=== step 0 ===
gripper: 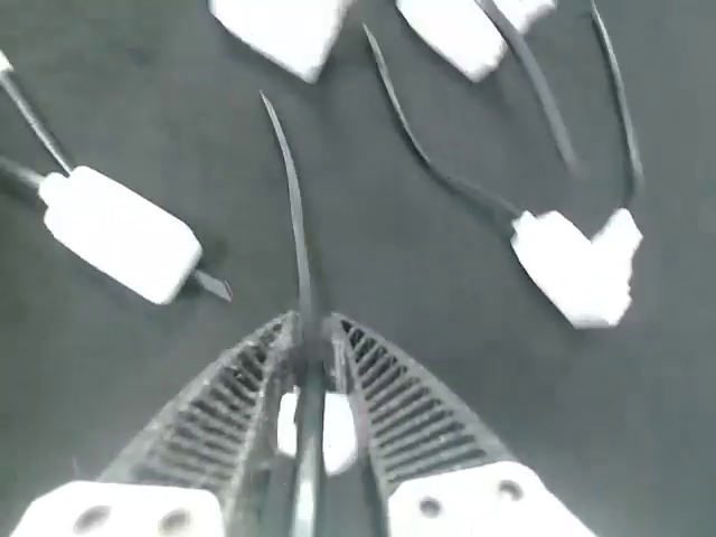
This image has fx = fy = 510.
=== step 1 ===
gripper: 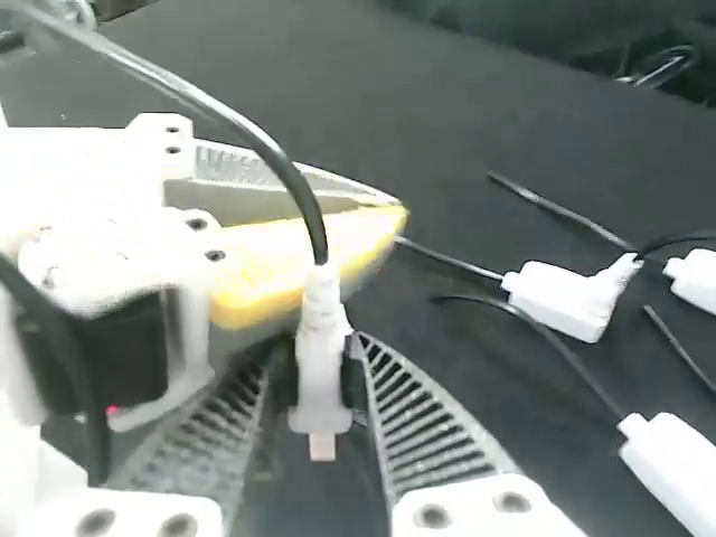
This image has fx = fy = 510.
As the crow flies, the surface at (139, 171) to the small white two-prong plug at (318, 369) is 2.5 in.
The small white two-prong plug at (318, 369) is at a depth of 4.7 in.
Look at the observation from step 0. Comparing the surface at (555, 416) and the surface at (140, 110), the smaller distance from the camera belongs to the surface at (140, 110).
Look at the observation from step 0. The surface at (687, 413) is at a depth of 11.3 in.
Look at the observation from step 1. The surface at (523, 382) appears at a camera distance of 10.4 in.
